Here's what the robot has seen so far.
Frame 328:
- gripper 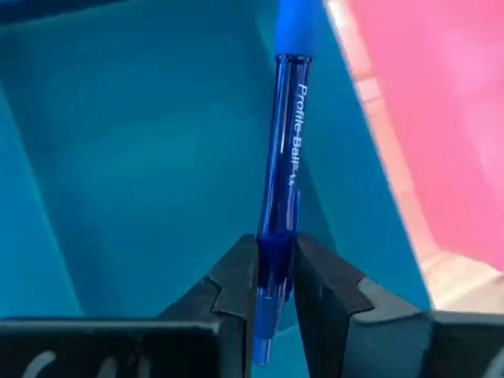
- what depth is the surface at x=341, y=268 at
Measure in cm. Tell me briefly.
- Looks like 8.0 cm.
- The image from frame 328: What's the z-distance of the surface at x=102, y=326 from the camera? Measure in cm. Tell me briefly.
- 3.4 cm or so.
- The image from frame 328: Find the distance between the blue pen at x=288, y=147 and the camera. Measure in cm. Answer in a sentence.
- Its depth is about 9.6 cm.
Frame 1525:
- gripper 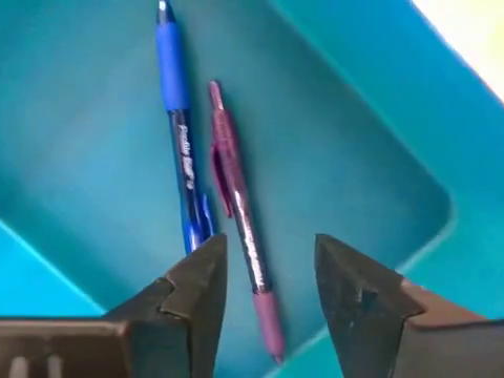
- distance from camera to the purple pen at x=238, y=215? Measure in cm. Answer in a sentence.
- It's 16.0 cm away.
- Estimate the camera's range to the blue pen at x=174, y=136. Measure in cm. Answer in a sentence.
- The camera is 15.1 cm from the blue pen at x=174, y=136.
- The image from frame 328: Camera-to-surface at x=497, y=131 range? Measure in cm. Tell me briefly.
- Approximately 28.6 cm.
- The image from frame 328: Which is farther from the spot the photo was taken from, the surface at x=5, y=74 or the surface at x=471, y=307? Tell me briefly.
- The surface at x=471, y=307, I'd say.
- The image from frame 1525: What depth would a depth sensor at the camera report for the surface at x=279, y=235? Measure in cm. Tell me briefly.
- Depth: 16.6 cm.
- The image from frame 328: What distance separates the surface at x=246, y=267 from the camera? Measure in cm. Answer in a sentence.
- The camera is 7.9 cm from the surface at x=246, y=267.
